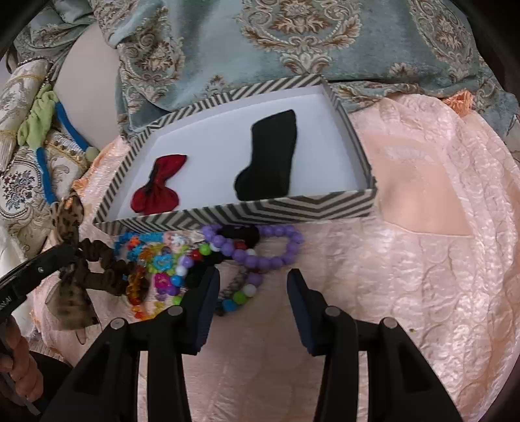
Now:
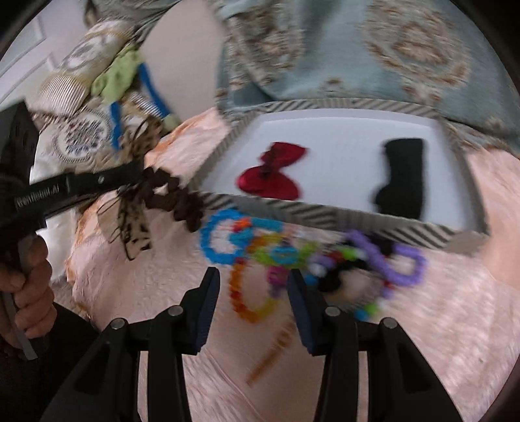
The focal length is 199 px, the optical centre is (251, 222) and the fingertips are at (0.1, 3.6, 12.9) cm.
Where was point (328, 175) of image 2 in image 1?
[202, 176]
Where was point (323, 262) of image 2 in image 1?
[186, 262]
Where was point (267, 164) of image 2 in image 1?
[152, 180]
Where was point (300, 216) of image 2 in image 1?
[169, 224]
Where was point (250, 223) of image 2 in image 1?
[139, 239]
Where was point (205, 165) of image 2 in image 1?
[106, 197]
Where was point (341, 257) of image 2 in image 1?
[199, 254]
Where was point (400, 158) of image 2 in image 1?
[262, 137]
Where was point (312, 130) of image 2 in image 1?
[198, 133]
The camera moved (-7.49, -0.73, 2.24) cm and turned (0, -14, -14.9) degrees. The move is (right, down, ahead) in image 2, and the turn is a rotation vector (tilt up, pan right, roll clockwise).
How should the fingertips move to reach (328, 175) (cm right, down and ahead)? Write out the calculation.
Same point in image 1: (202, 176)
Lens distortion: too large to triangulate
Depth: about 21.2 cm
Right of the camera: about 8.8 cm
Down from the camera: about -5.3 cm
From the fingertips = (right, down, depth) - fingertips = (8.8, -5.3, 21.2) - (0.1, 3.6, 12.9) = (8.7, -8.9, 8.3) cm
Between the fingers? no
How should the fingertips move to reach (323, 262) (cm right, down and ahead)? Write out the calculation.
Same point in image 1: (186, 262)
Lens distortion: too large to triangulate
Depth: about 13.7 cm
Right of the camera: about 5.3 cm
Down from the camera: about 3.0 cm
From the fingertips = (right, down, depth) - fingertips = (5.3, 3.0, 13.7) - (0.1, 3.6, 12.9) = (5.2, -0.6, 0.8) cm
Between the fingers? no
